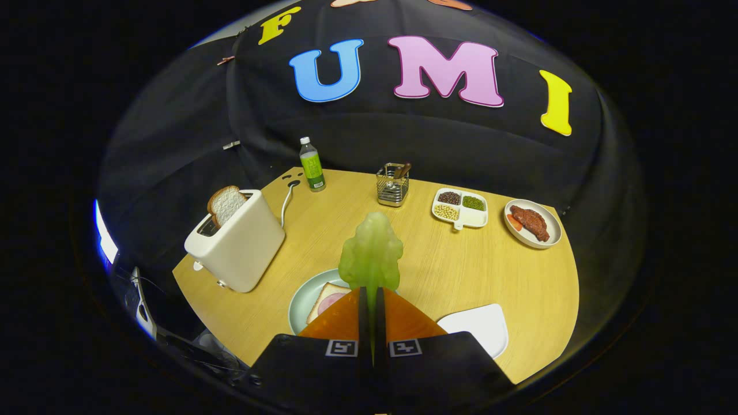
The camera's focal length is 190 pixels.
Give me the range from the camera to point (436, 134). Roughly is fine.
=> Its depth is about 56 centimeters.
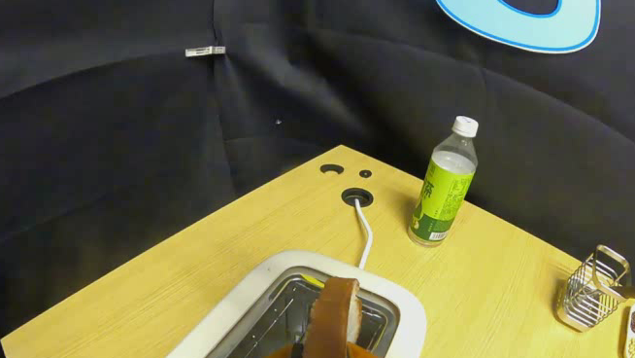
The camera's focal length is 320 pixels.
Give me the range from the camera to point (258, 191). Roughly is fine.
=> Its depth is about 57 centimeters.
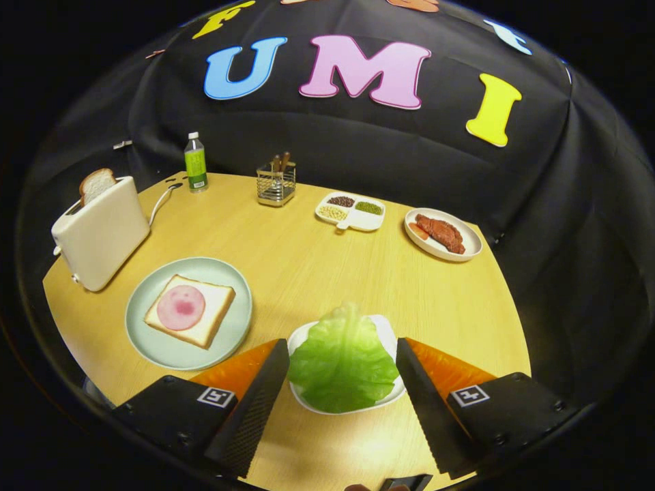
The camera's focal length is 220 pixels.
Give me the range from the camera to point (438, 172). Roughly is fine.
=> Its depth is about 59 centimeters.
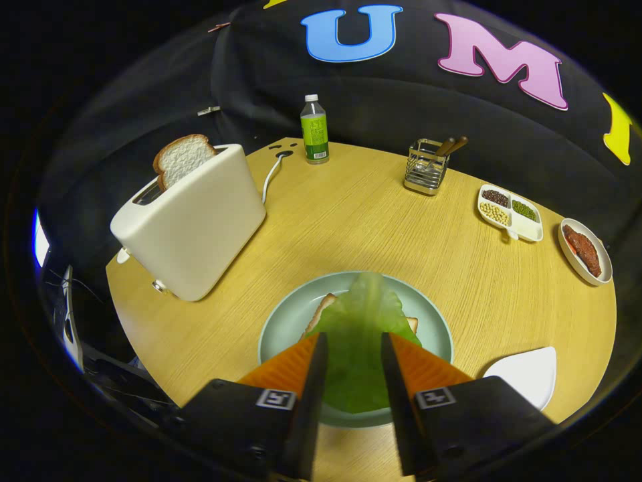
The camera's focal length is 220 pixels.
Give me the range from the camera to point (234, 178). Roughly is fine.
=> Its depth is about 28 centimeters.
